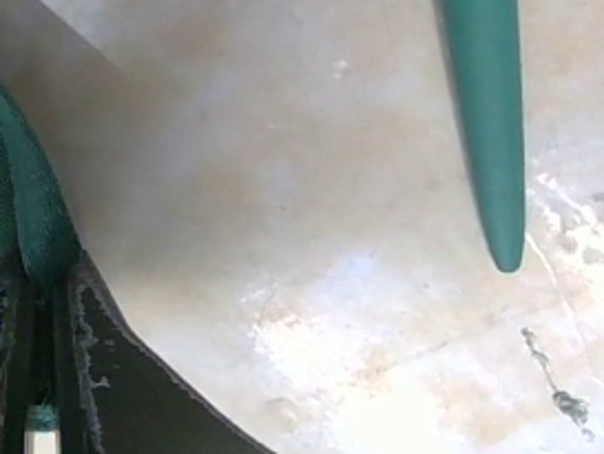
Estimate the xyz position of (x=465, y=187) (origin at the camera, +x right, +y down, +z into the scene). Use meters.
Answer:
(0.021, -0.006, 0.135)

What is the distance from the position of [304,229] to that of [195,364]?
0.034m

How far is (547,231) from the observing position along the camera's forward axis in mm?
139

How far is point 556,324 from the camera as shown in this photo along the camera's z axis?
0.151m

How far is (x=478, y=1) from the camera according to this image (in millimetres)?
115

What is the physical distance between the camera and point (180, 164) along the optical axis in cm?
13.3

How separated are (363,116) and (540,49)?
0.022 metres

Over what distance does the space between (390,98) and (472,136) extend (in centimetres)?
1.1

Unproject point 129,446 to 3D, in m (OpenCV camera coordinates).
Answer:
(-0.014, 0.017, 0.077)

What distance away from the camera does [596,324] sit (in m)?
0.150

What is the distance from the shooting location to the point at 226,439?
82mm

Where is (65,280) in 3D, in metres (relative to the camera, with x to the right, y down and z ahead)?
(-0.031, 0.007, 0.124)

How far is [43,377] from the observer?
0.103m

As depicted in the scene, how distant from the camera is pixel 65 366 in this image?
3.81 inches

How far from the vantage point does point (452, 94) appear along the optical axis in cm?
12.5

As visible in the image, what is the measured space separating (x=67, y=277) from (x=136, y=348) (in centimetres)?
2.6
